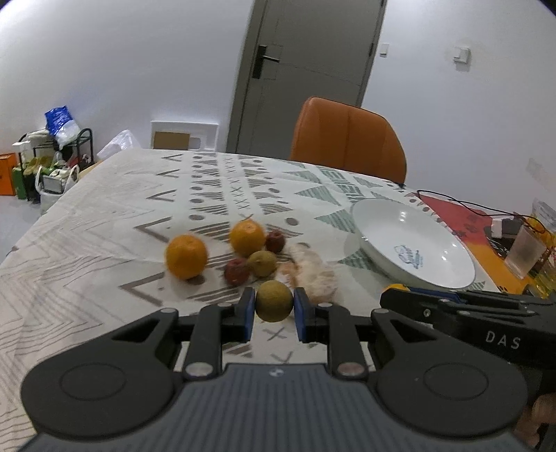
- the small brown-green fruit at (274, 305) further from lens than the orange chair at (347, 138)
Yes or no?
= no
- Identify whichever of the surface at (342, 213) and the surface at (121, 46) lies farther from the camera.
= surface at (121, 46)
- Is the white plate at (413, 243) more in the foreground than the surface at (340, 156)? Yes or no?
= yes
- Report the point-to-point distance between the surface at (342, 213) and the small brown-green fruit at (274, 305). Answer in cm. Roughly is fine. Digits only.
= 29
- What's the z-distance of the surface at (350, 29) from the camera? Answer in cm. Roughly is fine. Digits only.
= 131
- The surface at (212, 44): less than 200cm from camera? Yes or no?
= yes
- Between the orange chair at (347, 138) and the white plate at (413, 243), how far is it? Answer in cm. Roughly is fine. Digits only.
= 59
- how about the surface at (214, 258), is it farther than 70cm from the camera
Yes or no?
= no
